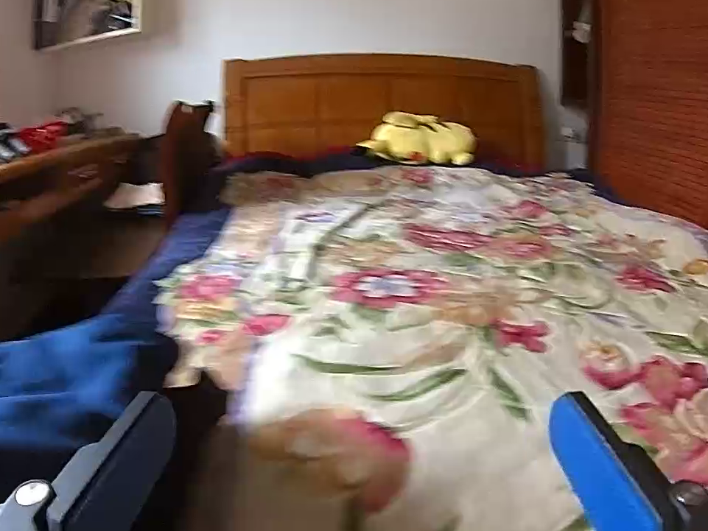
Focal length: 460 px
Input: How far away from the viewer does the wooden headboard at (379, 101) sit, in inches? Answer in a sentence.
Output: The estimated depth of the wooden headboard at (379, 101) from the camera is 72.3 in.
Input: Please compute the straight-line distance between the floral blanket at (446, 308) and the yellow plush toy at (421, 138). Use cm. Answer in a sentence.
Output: The actual distance between the floral blanket at (446, 308) and the yellow plush toy at (421, 138) is close to 114.8 cm.
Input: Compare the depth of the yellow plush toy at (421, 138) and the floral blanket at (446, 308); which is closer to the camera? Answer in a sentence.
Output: Of the yellow plush toy at (421, 138) and the floral blanket at (446, 308), the camera is closer to the floral blanket.
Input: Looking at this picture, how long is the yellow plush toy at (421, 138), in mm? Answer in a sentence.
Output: Taking its longest dimension, the yellow plush toy at (421, 138) measures about 414 mm.
